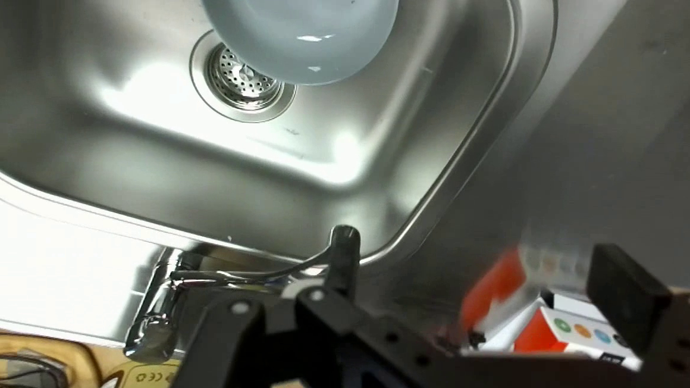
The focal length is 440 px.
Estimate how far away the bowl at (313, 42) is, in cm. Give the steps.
Physical size ~ 16.8 cm
Edge pixels: (223, 42), (385, 42)
Apparent size = 385 - 223 = 162 px
Depth = focal length * physical size / apparent size = 440 * 16.8 / 162 = 45.6 cm
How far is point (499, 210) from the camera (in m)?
0.585
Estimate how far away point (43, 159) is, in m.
0.422
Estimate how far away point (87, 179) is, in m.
0.450
